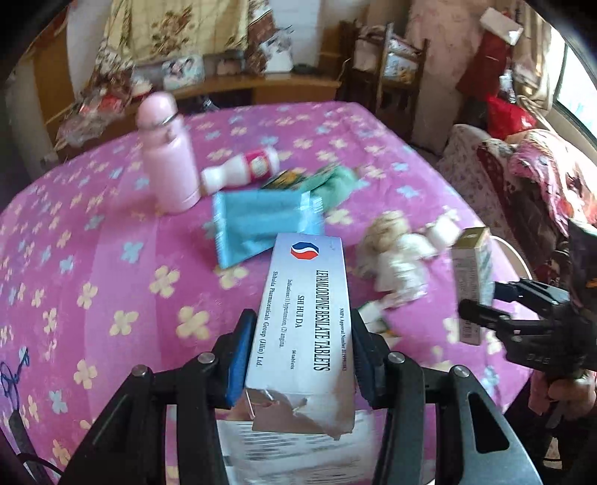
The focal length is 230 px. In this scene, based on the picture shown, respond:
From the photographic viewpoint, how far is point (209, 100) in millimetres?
1080

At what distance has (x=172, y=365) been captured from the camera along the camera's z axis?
0.182 metres

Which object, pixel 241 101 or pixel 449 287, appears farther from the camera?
pixel 241 101

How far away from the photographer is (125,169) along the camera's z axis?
0.367m

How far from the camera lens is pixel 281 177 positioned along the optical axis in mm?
338

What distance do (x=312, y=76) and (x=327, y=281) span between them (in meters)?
1.617

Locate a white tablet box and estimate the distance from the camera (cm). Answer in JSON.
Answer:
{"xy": [306, 298], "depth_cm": 10.9}

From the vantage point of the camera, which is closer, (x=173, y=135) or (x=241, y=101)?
(x=173, y=135)

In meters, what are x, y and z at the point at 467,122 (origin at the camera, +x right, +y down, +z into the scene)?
(1.266, -1.002, 1.136)

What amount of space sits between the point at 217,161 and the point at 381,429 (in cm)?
46.6

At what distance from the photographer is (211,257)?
260 millimetres

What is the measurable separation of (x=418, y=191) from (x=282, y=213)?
29.0 cm

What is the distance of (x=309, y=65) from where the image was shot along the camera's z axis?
4.015 ft

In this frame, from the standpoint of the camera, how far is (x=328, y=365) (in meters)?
0.082

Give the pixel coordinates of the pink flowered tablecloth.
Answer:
(93, 280)

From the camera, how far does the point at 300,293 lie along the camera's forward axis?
111 millimetres

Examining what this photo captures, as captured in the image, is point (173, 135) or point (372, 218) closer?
point (173, 135)

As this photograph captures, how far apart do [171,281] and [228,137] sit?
360mm

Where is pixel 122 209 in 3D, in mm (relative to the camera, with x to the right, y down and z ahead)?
(-296, -80, 298)
